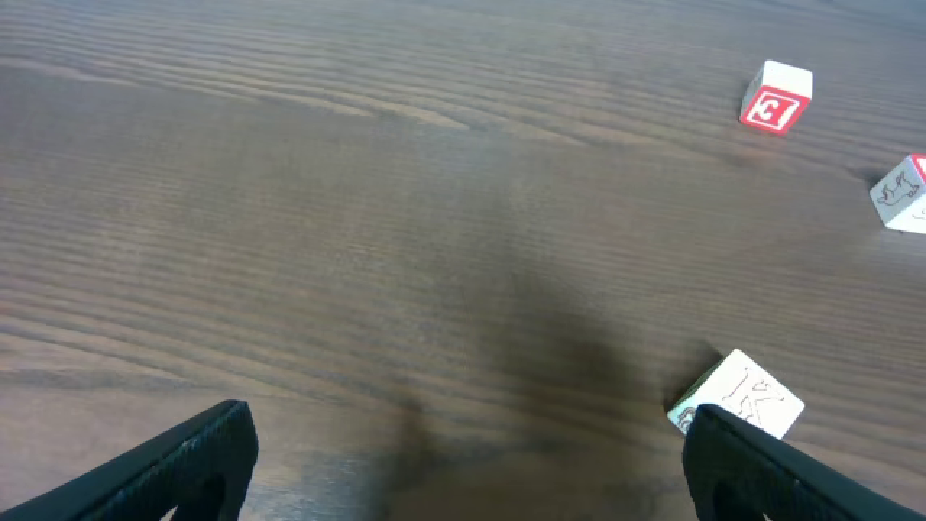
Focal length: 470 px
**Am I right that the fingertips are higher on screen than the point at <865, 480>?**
Yes.

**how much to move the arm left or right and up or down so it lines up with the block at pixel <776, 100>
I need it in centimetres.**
It needs 19.5 cm right and 3.4 cm up.

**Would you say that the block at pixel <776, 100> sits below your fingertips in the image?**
No.

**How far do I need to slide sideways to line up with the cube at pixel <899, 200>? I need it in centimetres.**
Probably 24.0 cm right.

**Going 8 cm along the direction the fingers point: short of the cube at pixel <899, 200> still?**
Yes.

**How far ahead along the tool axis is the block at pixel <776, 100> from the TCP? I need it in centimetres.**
23.7 cm more.

